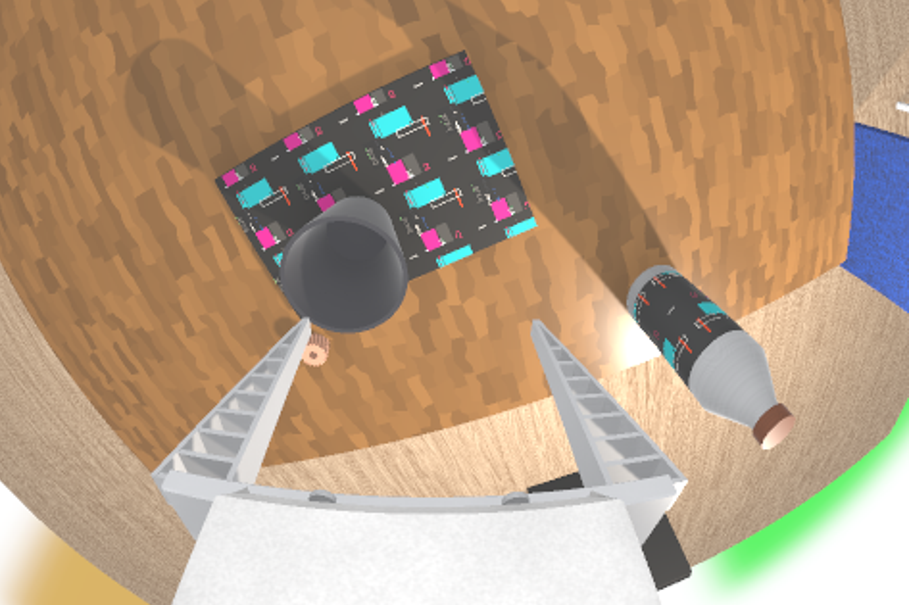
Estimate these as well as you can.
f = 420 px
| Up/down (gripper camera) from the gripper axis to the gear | Down |
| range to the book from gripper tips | 17.8 centimeters |
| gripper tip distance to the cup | 17.4 centimeters |
